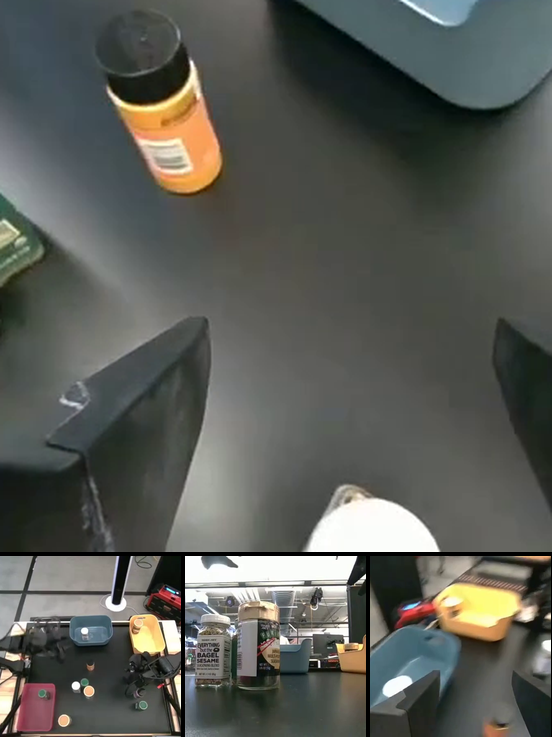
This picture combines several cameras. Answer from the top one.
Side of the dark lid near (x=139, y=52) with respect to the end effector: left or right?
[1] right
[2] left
[2] left
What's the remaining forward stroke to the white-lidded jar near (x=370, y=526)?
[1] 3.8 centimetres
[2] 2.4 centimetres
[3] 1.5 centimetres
[1] 3.8 centimetres
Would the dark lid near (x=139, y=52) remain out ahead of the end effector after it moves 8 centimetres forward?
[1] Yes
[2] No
[1] Yes
